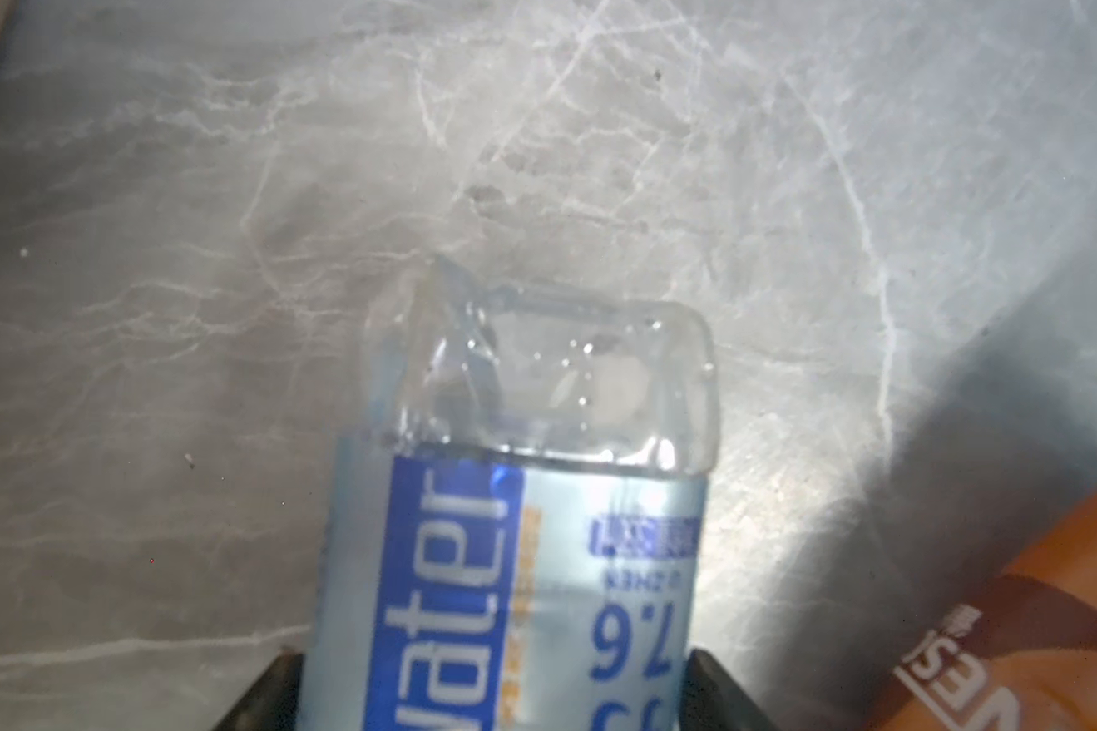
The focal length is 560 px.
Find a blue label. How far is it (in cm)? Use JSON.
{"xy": [451, 539], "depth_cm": 6.6}
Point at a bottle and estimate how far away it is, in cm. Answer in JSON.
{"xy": [490, 692], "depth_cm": 6.6}
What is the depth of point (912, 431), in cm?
13.3
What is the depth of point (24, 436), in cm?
11.8
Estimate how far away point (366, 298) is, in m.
0.12
